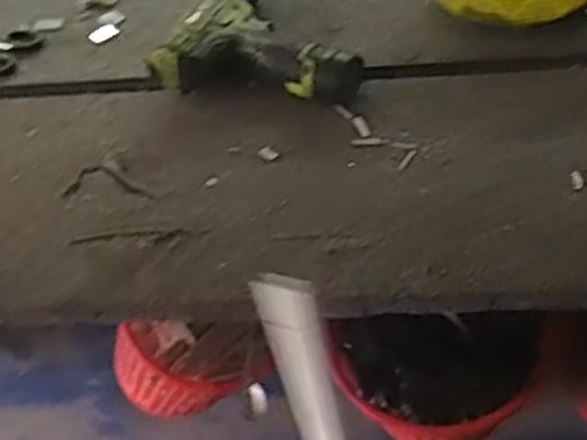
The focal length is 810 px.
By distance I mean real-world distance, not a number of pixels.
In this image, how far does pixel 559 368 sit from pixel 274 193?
417 mm

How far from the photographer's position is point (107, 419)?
134.0cm

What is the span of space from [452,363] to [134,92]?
1.366 ft

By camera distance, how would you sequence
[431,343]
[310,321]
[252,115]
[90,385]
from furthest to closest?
[90,385]
[431,343]
[252,115]
[310,321]

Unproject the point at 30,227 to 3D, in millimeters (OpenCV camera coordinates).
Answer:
(-214, 6, 668)

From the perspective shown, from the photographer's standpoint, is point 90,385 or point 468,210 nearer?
point 468,210

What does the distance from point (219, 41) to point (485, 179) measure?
269 mm

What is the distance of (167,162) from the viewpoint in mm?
695

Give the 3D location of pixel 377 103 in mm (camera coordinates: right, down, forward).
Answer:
(76, -105, 724)

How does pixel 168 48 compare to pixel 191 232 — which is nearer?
pixel 191 232

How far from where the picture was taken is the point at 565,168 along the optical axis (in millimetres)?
649

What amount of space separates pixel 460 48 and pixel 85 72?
362 mm

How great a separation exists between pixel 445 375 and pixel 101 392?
25.91 inches

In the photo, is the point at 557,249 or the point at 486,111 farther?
the point at 486,111

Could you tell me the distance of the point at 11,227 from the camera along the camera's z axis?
0.667 metres

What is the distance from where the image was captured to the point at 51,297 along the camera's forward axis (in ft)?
2.034

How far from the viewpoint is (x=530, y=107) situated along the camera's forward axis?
0.700 metres

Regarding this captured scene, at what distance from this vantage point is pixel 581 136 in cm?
66.4

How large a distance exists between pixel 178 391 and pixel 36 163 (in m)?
0.332

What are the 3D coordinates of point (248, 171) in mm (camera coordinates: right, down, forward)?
(-37, -40, 677)

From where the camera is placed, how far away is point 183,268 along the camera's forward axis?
622 mm

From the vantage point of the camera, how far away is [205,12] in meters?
0.761

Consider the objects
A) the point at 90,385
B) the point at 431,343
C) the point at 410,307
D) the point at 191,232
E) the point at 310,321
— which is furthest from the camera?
the point at 90,385
